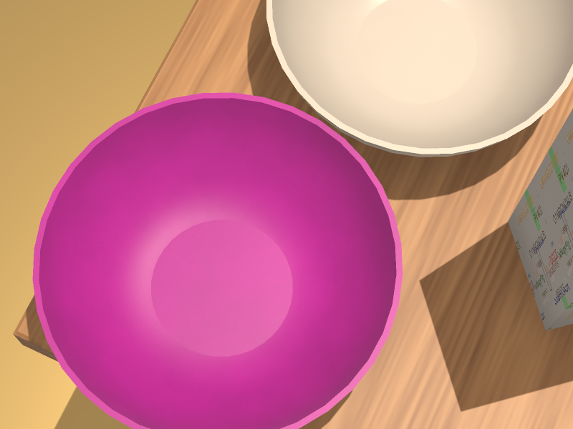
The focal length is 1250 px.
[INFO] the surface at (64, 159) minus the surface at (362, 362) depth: 957 millimeters
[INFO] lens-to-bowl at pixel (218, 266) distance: 643 millimeters
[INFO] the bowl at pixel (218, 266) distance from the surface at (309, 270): 47 millimeters
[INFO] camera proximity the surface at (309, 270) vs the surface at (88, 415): The surface at (309, 270)
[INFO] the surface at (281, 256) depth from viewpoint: 645 millimeters
